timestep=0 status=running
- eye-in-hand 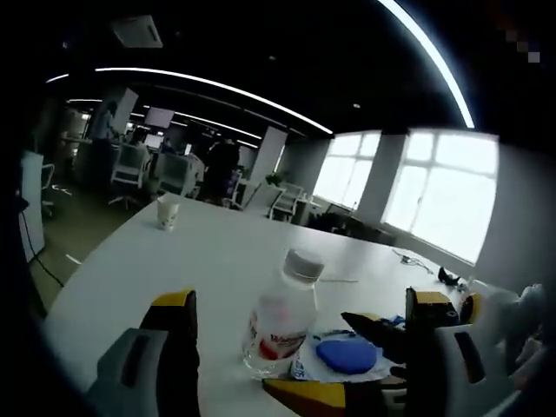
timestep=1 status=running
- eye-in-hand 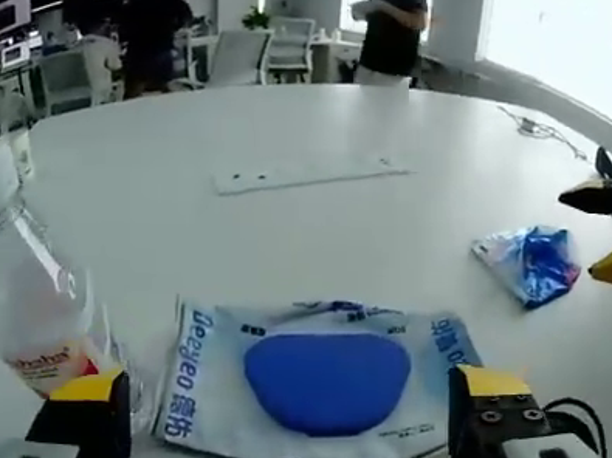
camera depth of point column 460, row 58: 2.39 m
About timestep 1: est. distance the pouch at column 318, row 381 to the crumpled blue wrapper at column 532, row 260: 0.28 m
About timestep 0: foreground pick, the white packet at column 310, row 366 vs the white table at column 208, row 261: the white packet
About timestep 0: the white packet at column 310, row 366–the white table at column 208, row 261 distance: 0.32 m
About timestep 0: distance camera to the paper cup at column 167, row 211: 0.42 m
